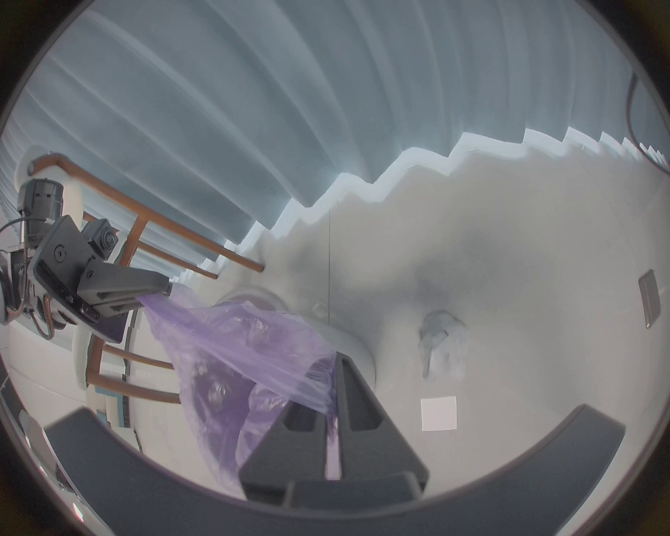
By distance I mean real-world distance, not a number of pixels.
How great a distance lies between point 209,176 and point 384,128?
19.02 inches

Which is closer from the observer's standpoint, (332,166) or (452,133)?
(452,133)

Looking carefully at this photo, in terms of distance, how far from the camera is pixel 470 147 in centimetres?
37.7

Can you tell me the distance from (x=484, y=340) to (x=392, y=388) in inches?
7.10

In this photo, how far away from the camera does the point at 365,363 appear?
1.024 ft

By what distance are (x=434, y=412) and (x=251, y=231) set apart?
80.7 cm

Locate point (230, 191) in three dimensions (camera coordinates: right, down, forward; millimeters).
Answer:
(-316, -231, 477)

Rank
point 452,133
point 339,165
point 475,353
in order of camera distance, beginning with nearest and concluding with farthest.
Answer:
point 475,353, point 452,133, point 339,165

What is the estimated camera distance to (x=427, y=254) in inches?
13.74

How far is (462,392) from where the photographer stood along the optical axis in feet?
0.728

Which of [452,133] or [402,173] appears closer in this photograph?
[452,133]

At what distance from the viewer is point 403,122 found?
0.370 metres

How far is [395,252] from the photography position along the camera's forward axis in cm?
38.7

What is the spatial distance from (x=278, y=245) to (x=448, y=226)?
1.657 ft

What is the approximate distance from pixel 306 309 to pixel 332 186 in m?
0.384

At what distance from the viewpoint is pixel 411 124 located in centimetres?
37.0

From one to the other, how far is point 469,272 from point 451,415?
0.255 meters

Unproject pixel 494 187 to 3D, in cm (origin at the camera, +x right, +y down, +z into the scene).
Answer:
(37.3, -18.7, 31.5)

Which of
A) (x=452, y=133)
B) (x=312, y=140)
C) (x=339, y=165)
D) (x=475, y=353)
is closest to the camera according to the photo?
(x=475, y=353)

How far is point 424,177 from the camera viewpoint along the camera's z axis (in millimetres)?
422

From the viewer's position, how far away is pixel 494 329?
0.772 ft

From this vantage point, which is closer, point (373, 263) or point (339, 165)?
point (373, 263)

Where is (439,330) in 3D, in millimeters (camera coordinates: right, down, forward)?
(150, 90, 229)
